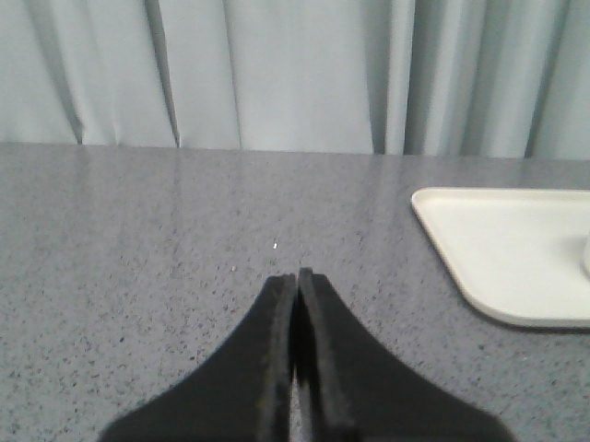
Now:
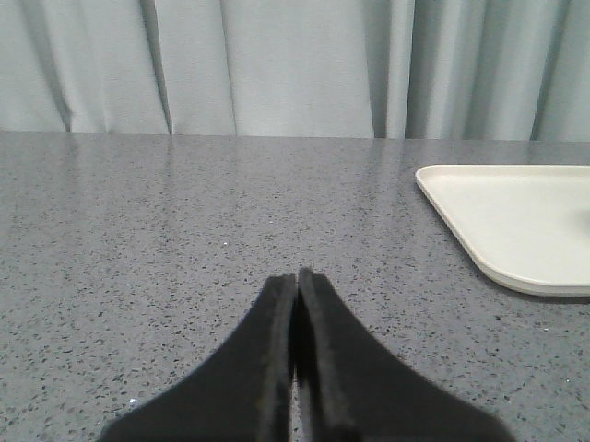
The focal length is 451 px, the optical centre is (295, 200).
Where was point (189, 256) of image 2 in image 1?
[200, 280]
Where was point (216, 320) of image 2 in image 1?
hidden
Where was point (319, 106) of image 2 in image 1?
[321, 122]
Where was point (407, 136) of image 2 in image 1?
[406, 152]
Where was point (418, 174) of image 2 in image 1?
[413, 197]
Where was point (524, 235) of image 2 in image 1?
[510, 262]
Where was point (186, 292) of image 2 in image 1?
[198, 317]
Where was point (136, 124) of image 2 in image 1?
[145, 137]
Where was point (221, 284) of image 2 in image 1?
[230, 310]
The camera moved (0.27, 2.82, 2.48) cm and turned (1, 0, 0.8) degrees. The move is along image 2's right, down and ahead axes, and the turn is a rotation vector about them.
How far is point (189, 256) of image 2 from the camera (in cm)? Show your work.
Match in image 1: (200, 280)
Lens distortion: small
Corrected for the turn = (200, 280) rotated by (-1, 0, -0.8) degrees = (201, 289)
Parallax in y = 289 − 256 = 33 px
Pixels from centre = 289 − 200 = 89 px
Depth = (focal length × move down − pixels from centre × move ahead) ÷ parallax = (451 × 2.82 − 89 × 2.48) ÷ 33 = (1271.82 − 220.72) ÷ 33 = 1051.1 ÷ 33 = 31.9 cm
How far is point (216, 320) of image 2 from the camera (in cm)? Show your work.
Match in image 1: hidden, so can't triangulate
Depth by eye ≈ 24.7 cm
